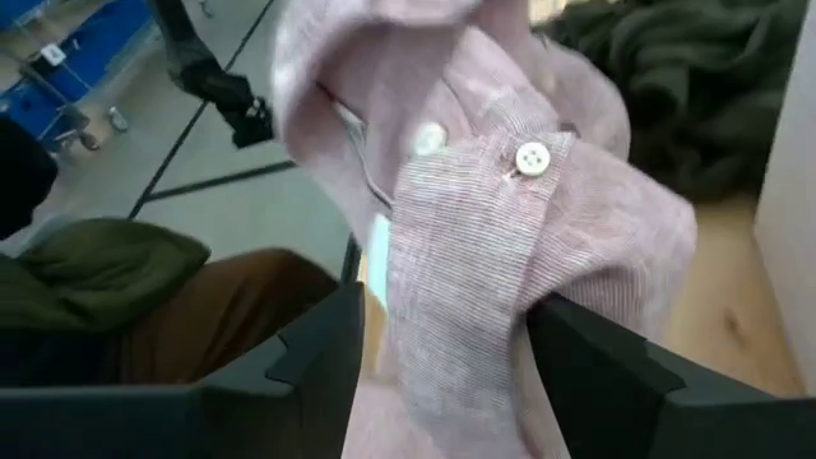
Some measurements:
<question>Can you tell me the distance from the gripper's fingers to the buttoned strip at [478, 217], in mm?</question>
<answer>24 millimeters</answer>
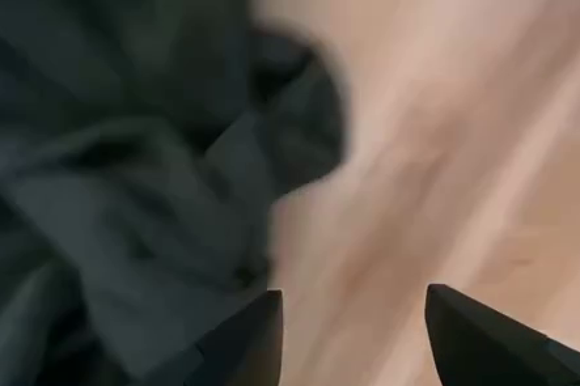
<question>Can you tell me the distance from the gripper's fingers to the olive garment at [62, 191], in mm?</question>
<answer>138 millimeters</answer>
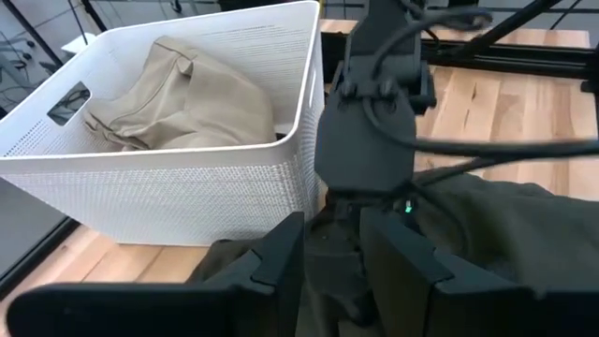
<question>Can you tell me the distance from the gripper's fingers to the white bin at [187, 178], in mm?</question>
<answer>225 millimeters</answer>
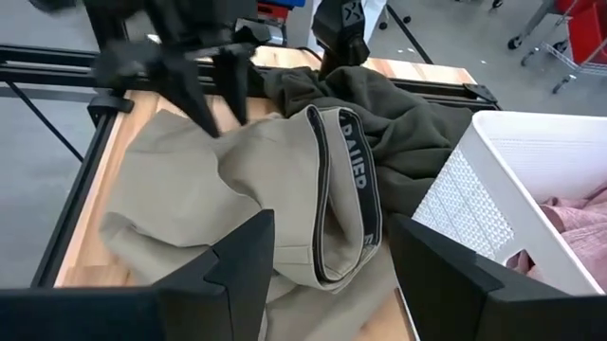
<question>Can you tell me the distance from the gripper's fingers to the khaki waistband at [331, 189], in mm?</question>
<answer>209 millimeters</answer>
